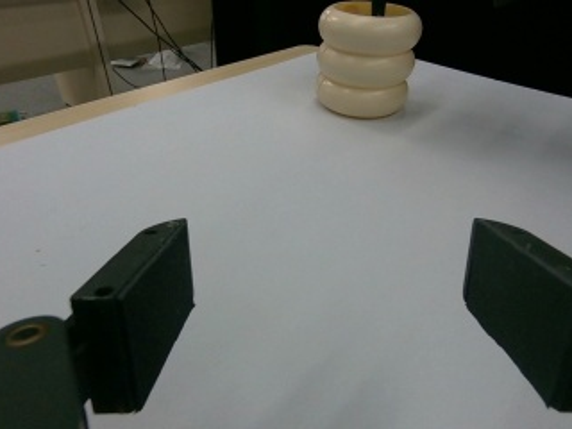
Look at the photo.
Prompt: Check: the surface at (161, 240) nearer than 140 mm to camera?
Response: yes

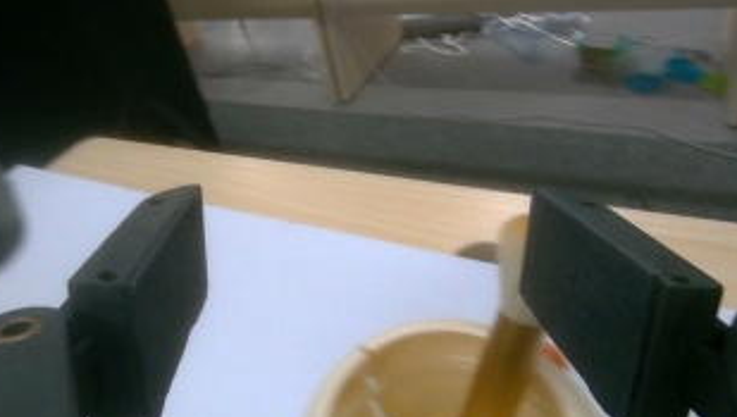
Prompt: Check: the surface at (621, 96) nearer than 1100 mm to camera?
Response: no

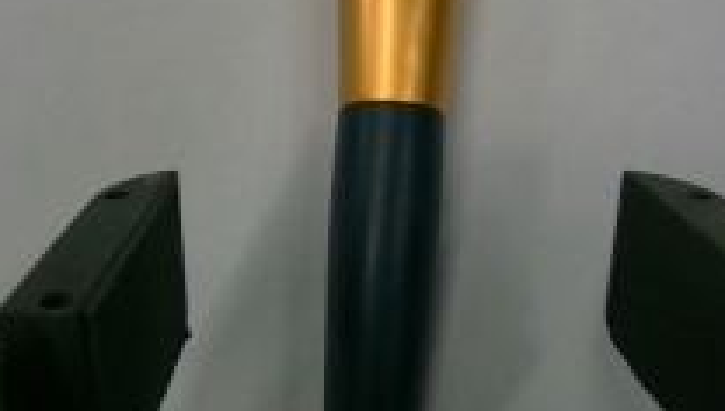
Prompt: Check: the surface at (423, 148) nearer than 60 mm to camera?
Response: no

